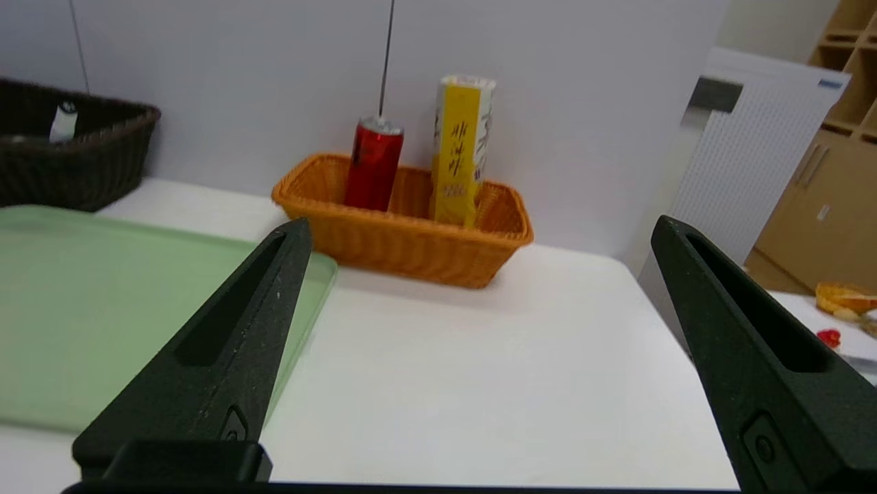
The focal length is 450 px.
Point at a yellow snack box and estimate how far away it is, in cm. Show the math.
Location: (464, 117)
Endpoints: (434, 148), (486, 153)
Size in the image = sqrt((486 - 434)^2 + (153 - 148)^2) = 52 px
True size: about 6.3 cm
Depth = focal length * true size / size in the image = 450 * 6.3 / 52 = 54.5 cm
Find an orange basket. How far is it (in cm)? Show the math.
Location: (394, 242)
Endpoints: (272, 195), (526, 244)
Size in the image = sqrt((526 - 272)^2 + (244 - 195)^2) = 259 px
True size: about 27.7 cm
Depth = focal length * true size / size in the image = 450 * 27.7 / 259 = 48.1 cm
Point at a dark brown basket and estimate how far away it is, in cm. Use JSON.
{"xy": [74, 173], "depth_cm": 49.0}
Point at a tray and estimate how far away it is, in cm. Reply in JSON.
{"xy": [111, 280], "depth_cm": 43.6}
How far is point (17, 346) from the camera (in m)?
0.341
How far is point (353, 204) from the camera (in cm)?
56.0
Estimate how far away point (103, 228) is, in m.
0.513
